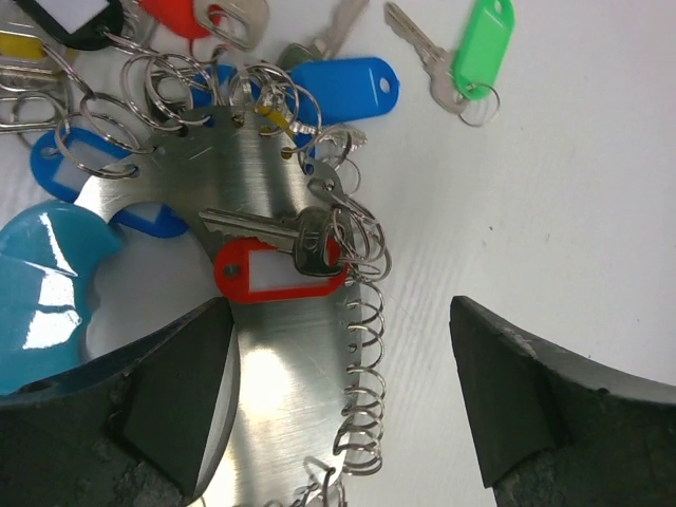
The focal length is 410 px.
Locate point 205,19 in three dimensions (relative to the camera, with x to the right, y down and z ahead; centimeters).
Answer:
(-4.4, -7.4, 13.0)

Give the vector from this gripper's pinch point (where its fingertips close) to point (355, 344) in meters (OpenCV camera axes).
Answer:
(0.007, 0.018, 0.017)

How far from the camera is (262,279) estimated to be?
5.41 inches

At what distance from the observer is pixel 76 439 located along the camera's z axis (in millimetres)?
63

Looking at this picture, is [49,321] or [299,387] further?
[299,387]

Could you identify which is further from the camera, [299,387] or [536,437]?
[299,387]

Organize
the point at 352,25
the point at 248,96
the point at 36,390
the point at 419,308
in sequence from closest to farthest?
the point at 36,390
the point at 248,96
the point at 352,25
the point at 419,308

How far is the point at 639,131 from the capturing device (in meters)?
0.234

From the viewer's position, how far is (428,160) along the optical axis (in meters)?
0.176

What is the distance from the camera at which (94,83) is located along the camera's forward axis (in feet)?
0.400

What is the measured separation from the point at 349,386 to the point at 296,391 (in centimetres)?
2.3

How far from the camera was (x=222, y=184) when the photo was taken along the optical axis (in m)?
0.132

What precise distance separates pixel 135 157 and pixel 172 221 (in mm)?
22

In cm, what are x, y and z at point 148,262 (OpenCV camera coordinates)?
(-6.5, 0.3, 13.6)

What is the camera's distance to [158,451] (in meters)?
0.090

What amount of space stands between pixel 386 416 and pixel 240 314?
0.089m

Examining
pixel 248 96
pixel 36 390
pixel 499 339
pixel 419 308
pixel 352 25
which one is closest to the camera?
pixel 36 390

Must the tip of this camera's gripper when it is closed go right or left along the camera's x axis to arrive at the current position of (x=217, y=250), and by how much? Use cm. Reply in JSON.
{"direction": "left", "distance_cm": 3.9}

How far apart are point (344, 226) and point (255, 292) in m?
0.039

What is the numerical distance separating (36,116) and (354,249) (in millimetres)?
105

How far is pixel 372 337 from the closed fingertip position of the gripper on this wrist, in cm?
3.6

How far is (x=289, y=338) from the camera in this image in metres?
0.154

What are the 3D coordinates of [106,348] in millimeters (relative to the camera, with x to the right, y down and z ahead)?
(-79, 31, 135)

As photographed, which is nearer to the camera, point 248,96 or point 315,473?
point 248,96

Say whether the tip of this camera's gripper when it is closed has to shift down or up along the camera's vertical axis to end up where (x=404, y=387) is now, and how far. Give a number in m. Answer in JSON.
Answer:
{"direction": "down", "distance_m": 0.043}

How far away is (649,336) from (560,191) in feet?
0.455

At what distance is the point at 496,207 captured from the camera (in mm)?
197
